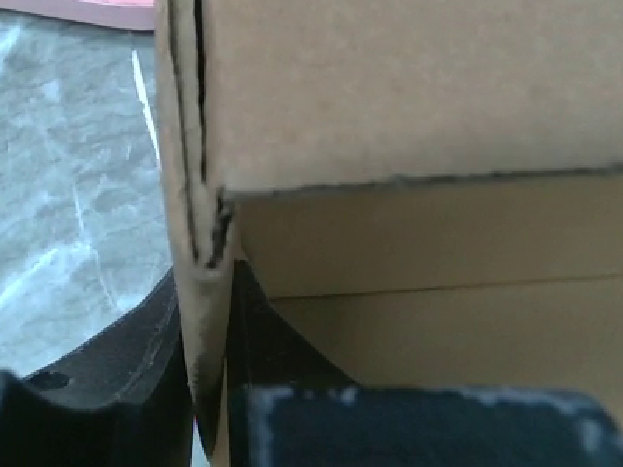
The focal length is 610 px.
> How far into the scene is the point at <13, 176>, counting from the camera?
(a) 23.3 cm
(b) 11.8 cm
(a) 23.3 cm
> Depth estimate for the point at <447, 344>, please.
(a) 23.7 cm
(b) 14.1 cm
(a) 23.7 cm
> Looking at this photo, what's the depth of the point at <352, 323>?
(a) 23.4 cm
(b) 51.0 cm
(a) 23.4 cm
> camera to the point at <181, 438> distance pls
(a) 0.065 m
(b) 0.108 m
(b) 0.108 m
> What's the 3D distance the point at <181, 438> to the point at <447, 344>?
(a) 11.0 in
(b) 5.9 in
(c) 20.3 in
(b) 5.9 in
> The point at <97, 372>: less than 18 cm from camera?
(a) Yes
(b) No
(a) Yes
